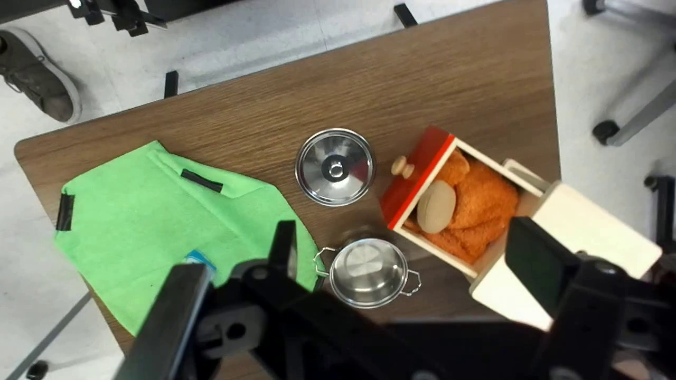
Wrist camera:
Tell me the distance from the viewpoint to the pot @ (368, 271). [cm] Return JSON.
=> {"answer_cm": 51.6}
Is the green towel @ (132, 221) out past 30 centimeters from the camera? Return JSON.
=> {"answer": true}
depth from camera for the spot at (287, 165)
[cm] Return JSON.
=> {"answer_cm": 46.6}
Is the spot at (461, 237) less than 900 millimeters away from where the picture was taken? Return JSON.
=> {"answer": true}
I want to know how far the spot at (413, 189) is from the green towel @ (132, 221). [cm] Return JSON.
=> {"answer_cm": 33.7}
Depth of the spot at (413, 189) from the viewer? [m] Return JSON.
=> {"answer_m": 0.394}
